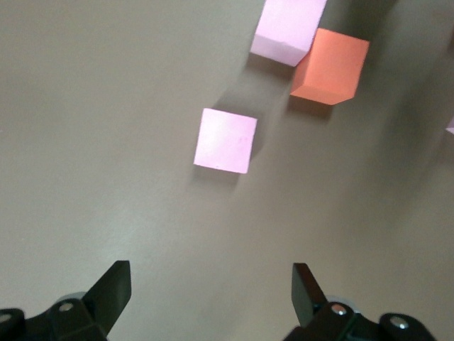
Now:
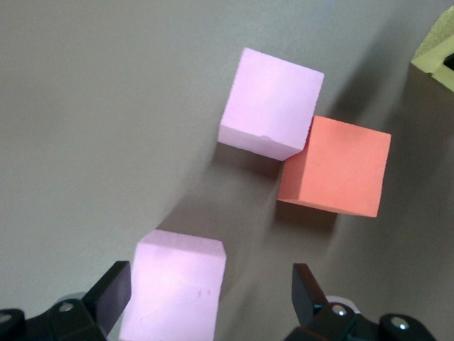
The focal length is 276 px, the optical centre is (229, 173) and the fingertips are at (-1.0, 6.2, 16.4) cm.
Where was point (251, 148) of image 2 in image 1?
[273, 56]
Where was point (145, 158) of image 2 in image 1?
[199, 64]
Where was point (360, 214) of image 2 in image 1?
[343, 96]
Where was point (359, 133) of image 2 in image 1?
[347, 41]
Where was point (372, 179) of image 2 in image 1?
[352, 72]
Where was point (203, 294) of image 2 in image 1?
[243, 140]
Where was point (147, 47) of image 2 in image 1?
out of view
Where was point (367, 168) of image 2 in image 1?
[350, 65]
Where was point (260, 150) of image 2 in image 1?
[279, 56]
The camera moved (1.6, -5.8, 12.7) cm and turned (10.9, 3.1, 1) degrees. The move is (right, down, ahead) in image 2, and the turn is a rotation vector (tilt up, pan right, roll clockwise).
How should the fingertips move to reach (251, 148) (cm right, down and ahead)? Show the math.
In image 1: (273, 56)
Lens distortion: small
Without the rotation = (273, 56) rotated by (-10.9, -3.1, -1) degrees = (254, 114)
Disparity in y = 114 - 148 = -34 px
Pixels from centre = 114 - 173 = -59 px
Depth = (focal length × move down - pixels from centre × move ahead) / disparity = (276 × (-5.8) - (-59) × 12.7) / (-34) = (-1600.8 - (-749.3)) / (-34) = -851.5 / (-34) = 25.0 cm
Right of the camera = (x - centre x) × depth / focal length = (251 - 229) × 25.0 / 276 = 2.0 cm
Down from the camera = (y - centre y) × depth / focal length = (148 - 173) × 25.0 / 276 = -2.3 cm
From the fingertips = (right, down, depth) - fingertips = (2.0, -2.3, 25.0) - (-1.0, 6.2, 16.4) = (3.0, -8.5, 8.6) cm
Would the fingertips close on that exact spot? no
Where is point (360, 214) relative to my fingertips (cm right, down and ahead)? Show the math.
In image 1: (343, 96)
Lens distortion: small
Without the rotation = (343, 96) rotated by (-10.9, -3.1, -1) degrees = (322, 150)
Disparity in y = 150 - 214 = -64 px
Pixels from centre = 150 - 173 = -23 px
Depth = (focal length × move down - pixels from centre × move ahead) / disparity = (276 × (-5.8) - (-23) × 12.7) / (-64) = (-1600.8 - (-292.1)) / (-64) = -1308.7 / (-64) = 20.4 cm
Right of the camera ≈ 9.9 cm
Down from the camera ≈ 3.0 cm
From the fingertips = (right, down, depth) - fingertips = (9.9, 3.0, 20.4) - (-1.0, 6.2, 16.4) = (10.9, -3.2, 4.0) cm
Would the fingertips close on that exact spot? no
